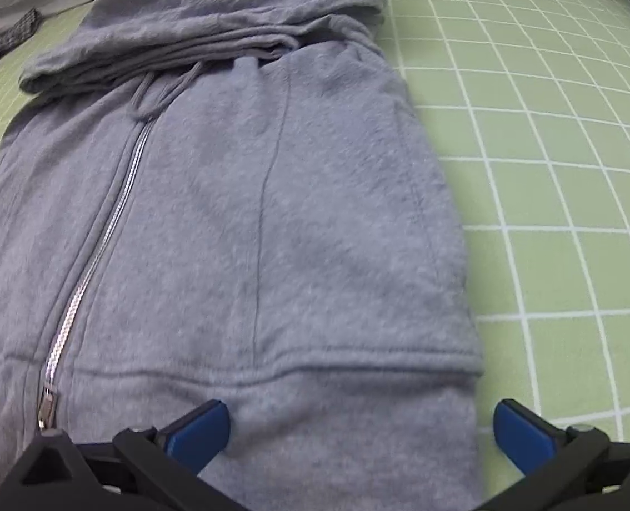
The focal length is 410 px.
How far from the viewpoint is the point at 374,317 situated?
0.142 m

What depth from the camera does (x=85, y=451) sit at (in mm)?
79

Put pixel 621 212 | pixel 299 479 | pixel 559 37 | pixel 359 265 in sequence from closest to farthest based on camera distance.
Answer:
pixel 299 479, pixel 359 265, pixel 621 212, pixel 559 37

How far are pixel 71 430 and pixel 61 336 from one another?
0.048 m

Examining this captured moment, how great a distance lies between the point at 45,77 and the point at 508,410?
404 mm

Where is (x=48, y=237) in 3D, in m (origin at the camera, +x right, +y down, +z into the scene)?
(-0.163, -0.016, 0.214)

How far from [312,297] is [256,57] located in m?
0.203

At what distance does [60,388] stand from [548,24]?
18.06 inches

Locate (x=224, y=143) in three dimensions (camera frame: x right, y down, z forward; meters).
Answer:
(-0.052, -0.064, 0.226)

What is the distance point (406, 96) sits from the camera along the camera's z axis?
8.64 inches

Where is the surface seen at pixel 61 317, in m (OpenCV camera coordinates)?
(-0.131, 0.027, 0.182)

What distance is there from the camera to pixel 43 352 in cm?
16.8

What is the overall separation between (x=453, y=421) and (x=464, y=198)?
0.113 meters

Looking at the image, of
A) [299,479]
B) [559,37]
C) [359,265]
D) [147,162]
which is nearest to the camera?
[299,479]

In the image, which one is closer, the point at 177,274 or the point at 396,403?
the point at 396,403

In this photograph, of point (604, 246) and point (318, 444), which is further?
point (604, 246)

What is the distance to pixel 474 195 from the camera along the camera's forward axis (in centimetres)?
19.6

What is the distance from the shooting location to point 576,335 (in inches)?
5.90

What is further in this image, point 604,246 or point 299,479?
point 604,246

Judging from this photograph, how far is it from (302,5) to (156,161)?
15.4cm

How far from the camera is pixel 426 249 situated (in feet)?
0.509

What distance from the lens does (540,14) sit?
0.315 m

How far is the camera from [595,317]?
15.2 centimetres
